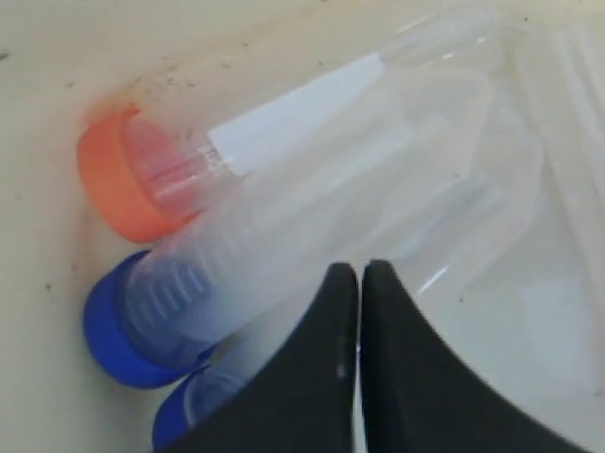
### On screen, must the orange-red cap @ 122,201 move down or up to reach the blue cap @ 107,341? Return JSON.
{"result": "down"}

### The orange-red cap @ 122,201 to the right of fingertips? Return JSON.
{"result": false}

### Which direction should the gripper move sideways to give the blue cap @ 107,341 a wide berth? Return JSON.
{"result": "right"}

